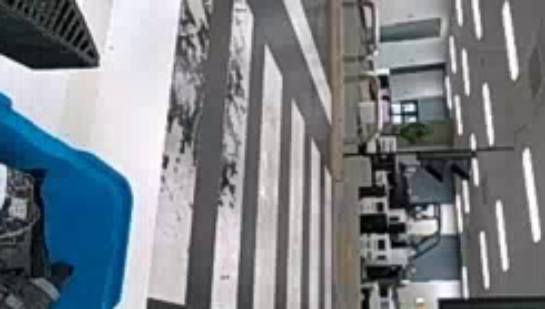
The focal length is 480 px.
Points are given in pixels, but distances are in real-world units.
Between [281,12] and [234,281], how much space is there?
278.5 cm

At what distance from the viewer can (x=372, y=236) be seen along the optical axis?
9.647 m

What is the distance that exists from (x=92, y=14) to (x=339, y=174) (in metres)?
6.749

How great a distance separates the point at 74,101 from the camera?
0.525 m

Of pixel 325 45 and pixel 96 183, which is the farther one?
pixel 325 45

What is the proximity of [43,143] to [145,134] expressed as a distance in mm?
291

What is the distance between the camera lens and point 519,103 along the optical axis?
7073 mm

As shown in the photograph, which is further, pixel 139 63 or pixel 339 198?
pixel 339 198

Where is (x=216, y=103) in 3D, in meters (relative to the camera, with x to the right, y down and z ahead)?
(-0.336, -0.304, 2.954)

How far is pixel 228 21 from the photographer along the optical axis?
10.736 ft

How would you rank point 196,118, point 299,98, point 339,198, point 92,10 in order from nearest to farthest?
point 92,10, point 196,118, point 299,98, point 339,198

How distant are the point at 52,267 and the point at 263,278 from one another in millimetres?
3248

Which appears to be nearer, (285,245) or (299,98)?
(285,245)

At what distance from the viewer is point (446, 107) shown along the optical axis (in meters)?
9.568

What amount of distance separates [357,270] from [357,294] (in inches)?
16.08

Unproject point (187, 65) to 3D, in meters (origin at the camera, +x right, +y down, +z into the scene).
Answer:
(-0.447, -0.466, 2.599)

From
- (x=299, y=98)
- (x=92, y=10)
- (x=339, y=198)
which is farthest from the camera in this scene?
(x=339, y=198)

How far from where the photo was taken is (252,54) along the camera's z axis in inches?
146.88

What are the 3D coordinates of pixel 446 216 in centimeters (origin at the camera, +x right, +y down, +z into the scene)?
(380.2, 137.8, 1050.7)

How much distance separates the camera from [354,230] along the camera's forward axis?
781.4cm

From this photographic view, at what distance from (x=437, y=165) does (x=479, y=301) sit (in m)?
6.371

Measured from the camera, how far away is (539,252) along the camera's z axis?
6305mm

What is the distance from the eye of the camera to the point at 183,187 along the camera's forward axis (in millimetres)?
2437
